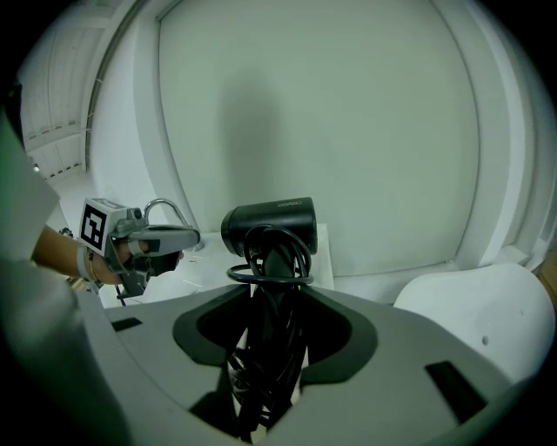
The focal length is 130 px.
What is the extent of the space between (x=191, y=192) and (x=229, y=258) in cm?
48.2

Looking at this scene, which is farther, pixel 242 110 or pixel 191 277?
pixel 191 277

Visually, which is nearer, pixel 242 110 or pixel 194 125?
pixel 242 110

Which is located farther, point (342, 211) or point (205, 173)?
point (205, 173)

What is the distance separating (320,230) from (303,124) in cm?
36.6

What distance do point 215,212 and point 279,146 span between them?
46.9 cm

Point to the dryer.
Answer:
(271, 224)

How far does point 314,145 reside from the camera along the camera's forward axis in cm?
41.1

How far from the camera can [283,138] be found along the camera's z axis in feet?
1.399

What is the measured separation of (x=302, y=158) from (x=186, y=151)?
23.05 inches

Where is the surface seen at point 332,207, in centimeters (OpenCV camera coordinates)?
(21.6, -5.6, 49.3)

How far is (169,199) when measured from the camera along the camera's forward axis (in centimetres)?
62.0

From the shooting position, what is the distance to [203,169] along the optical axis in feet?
1.872

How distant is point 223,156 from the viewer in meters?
0.515

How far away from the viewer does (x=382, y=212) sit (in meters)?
0.441

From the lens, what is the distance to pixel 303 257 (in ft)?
0.369

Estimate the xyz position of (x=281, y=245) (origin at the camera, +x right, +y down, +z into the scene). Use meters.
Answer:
(0.003, 0.021, 0.116)

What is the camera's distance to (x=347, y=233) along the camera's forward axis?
52.2cm
